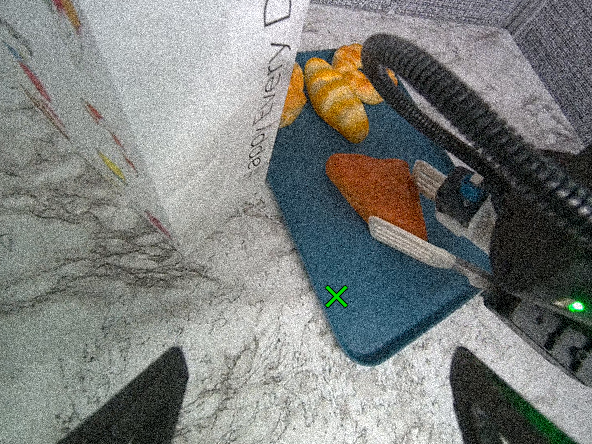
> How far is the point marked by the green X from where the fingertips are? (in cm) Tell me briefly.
Measured from the fingertips, the point marked by the green X is 19.3 centimetres away.
